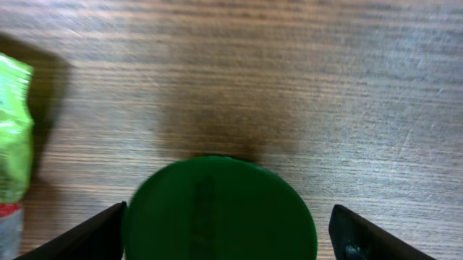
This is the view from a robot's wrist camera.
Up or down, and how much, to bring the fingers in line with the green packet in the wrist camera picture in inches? up by 1.4 inches
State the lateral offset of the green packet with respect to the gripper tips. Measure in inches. left by 3.3 inches
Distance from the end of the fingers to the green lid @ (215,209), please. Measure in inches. about 0.5 inches
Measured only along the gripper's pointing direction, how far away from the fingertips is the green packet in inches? about 0.5 inches
